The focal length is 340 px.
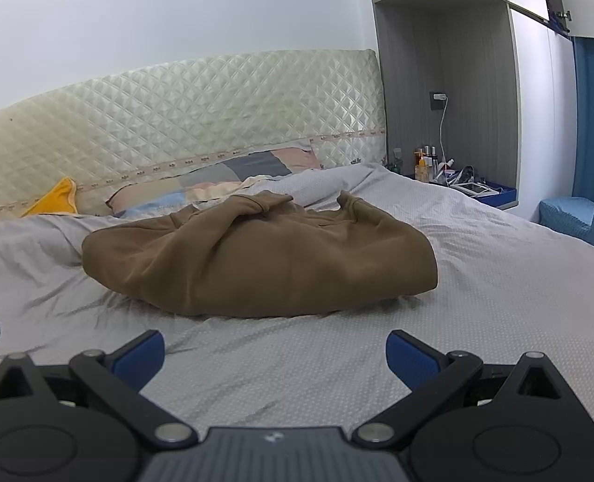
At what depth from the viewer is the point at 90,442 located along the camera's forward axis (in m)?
0.045

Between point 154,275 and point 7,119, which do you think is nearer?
point 154,275

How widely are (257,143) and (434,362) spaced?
3.731ft

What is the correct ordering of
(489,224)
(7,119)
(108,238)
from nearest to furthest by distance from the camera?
(108,238) → (489,224) → (7,119)

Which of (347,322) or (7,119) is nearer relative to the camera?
(347,322)

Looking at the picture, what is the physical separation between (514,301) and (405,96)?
3.984 ft

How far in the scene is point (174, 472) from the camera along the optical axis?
0.043m

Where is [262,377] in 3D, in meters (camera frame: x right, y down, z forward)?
(-0.036, 0.146, 0.346)

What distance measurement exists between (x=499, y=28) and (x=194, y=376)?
1.547 metres

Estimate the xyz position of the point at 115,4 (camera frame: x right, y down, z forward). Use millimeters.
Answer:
(-633, -864, 898)

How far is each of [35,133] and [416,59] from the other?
1.553 m

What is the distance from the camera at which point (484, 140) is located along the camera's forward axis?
4.331 ft

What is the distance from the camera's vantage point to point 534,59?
1.105 meters

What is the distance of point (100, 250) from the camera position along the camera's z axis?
1.609 feet

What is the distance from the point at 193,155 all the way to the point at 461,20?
1.288m

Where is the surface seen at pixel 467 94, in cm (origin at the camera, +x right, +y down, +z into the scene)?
(77.2, -66.0, 131.9)

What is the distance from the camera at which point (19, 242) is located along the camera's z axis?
2.075ft

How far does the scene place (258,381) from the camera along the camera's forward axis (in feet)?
1.118

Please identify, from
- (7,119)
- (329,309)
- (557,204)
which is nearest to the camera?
(329,309)

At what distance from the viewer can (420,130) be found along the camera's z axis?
1.442 metres

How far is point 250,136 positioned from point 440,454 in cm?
117.4

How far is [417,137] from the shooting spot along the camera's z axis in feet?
4.734

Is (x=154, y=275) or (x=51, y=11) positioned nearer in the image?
(x=154, y=275)
